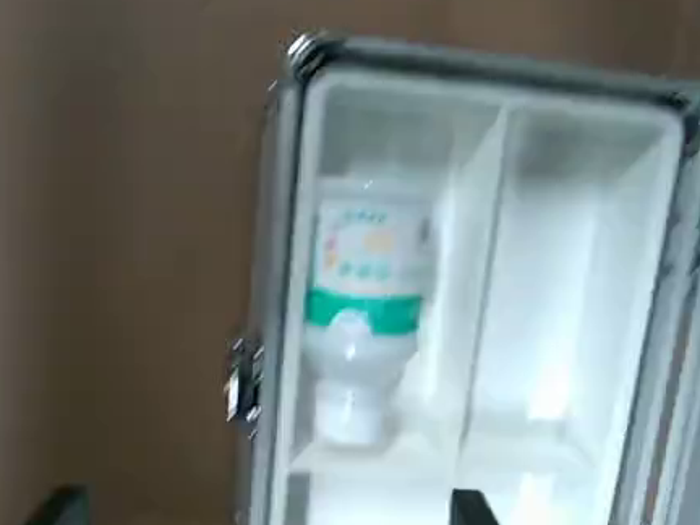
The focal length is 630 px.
Q: Give the depth of the hydrogen peroxide seen at (363,305) relative to the camera. In centimetres, please. Number only.
A: 21.9
Q: Give the depth of point (34,506) relative to the camera. In centimetres, please. Number only.
A: 32.8
Q: Give the depth of point (93,397) relative to the camera. In centimetres, please. Number only.
A: 32.6
Q: Give the depth of point (157,183) relative to the camera. In centimetres, please. Number only.
A: 31.9
Q: Give the depth of point (156,324) relative to the camera. In centimetres, please. Number only.
A: 32.8
Q: Give the depth of point (106,83) relative to the camera. In centimetres, please. Number only.
A: 30.7
Q: what depth is point (415,452) at
In centimetres, please. Number only.
A: 24.9
